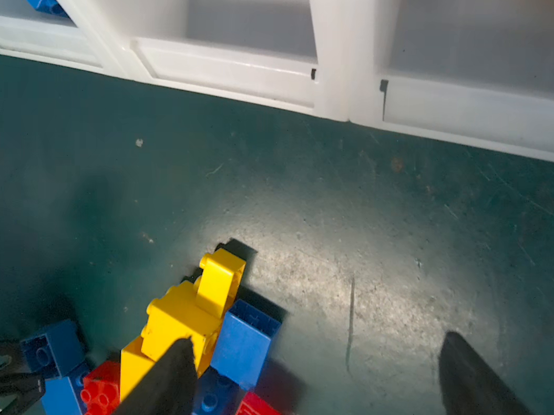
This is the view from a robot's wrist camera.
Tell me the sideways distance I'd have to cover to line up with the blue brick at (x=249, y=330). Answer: Left by 1.3 inches.
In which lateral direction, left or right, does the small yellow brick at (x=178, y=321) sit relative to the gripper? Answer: Left.
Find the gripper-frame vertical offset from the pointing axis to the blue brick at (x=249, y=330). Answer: Down by 3.5 inches.
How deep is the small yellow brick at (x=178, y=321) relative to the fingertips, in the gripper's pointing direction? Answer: Around 3.2 inches.
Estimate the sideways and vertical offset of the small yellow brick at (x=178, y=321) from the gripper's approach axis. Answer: Left by 2.8 inches, down by 3.2 inches.
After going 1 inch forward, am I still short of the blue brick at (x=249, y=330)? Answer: Yes.
